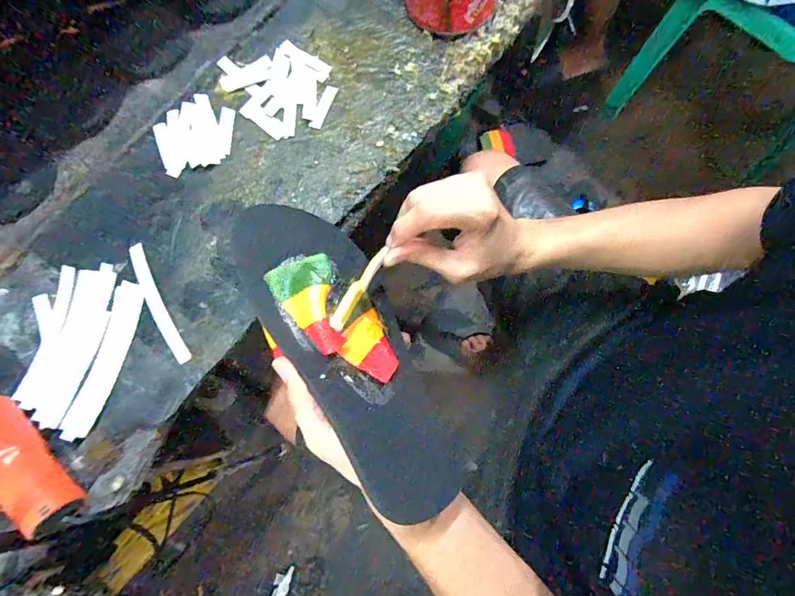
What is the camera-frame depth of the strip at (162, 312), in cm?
38.8
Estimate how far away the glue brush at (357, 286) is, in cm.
33.1
